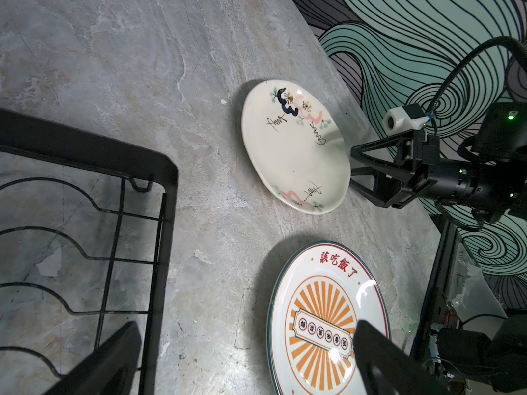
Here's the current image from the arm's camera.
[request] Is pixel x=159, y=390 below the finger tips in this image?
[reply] yes
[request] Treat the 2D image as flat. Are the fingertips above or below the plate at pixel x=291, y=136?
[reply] below
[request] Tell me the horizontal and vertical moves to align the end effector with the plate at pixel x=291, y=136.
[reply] right: 7 cm, then up: 2 cm
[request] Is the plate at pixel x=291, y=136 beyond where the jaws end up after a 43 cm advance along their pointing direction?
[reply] no
